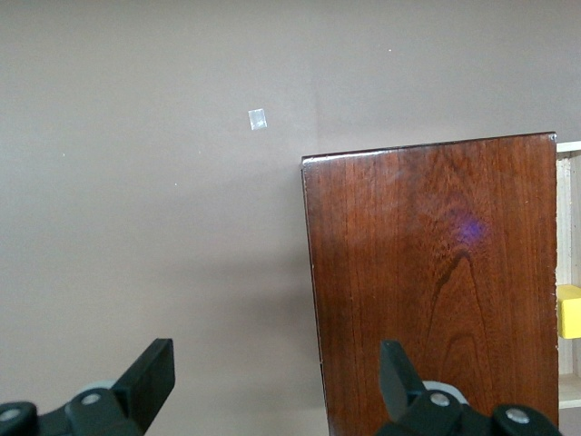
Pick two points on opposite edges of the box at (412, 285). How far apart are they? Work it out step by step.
Physical size ≈ 25.5 cm
Edges: (314, 292), (555, 277)
Apparent size = √((555 − 314)² + (292 − 277)²) = 241 px
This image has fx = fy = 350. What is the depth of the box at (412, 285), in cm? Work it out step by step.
Depth = focal length × physical size ÷ apparent size = 350 × 25.5 ÷ 241 = 37.0 cm
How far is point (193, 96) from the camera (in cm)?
54.9
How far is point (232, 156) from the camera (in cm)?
56.0
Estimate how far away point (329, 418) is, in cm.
38.9
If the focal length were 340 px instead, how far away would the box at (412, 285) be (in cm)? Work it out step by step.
Depth = focal length × physical size ÷ apparent size = 340 × 25.5 ÷ 241 = 36.0 cm
